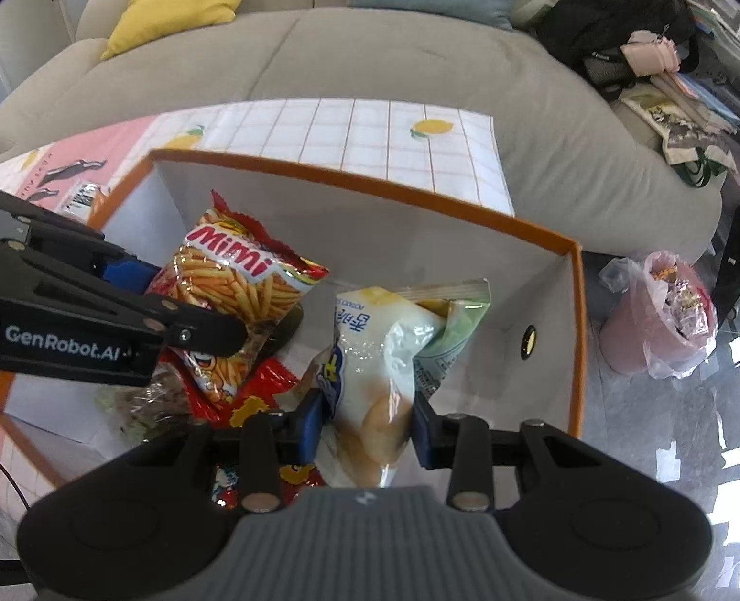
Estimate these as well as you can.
i need the depth for point (x=137, y=402)
Measure in centimeters. No need to be exact. Return JSON.
=> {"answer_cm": 20}
Point (x=469, y=477) or point (x=538, y=415): which one is nearer the camera? Return JSON.
=> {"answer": "point (x=469, y=477)"}
Where along the depth axis is point (x=496, y=186), counting from the camera (centimeters)? No need to be exact. Return JSON.
=> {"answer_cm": 38}
How far is point (x=529, y=263) from me, looking through this camera (centimeters)? No need to be exact. Return JSON.
=> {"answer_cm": 20}
distance camera point (x=358, y=270)
Measure in centimeters. No need to be exact. Return JSON.
=> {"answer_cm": 26}
Distance from camera to point (x=546, y=406): does it exceed 30 centimetres? Return JSON.
=> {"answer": false}
how far between point (x=358, y=270) and point (x=538, y=415)
Measure in centimeters. No need to be exact. Return JSON.
=> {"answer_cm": 16}
